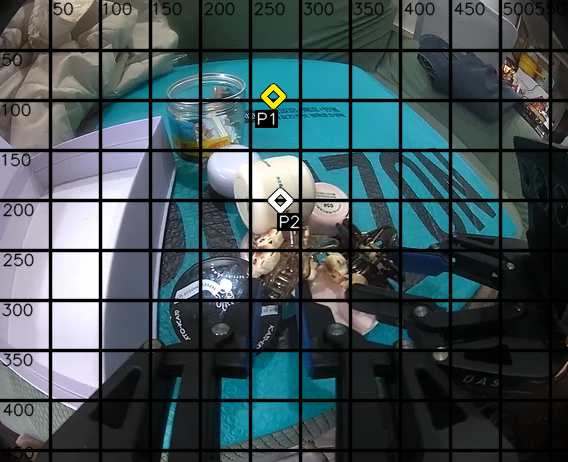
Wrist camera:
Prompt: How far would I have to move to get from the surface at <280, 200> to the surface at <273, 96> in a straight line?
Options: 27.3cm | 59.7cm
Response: 27.3cm

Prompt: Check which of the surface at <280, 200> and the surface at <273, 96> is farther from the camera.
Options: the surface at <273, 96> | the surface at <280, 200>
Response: the surface at <273, 96>

